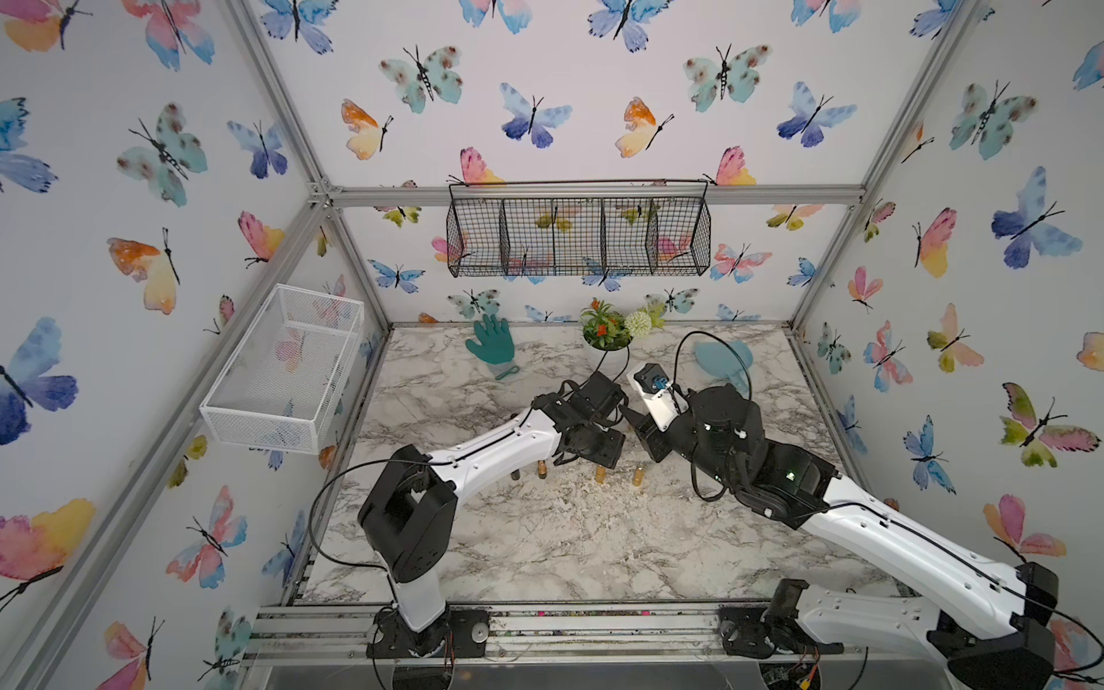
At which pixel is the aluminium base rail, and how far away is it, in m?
(279, 635), 0.763 m
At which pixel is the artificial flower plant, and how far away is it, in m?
(604, 327), 1.001 m
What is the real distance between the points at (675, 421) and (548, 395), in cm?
18.5
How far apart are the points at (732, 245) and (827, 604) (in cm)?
79.8
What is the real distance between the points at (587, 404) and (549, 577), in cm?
37.9
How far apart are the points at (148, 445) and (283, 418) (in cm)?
14.5
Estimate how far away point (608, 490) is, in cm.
92.7
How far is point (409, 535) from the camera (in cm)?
45.4
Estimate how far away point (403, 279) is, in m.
1.156
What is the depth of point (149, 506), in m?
0.523
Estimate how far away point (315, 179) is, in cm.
91.0
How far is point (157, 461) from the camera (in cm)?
53.4
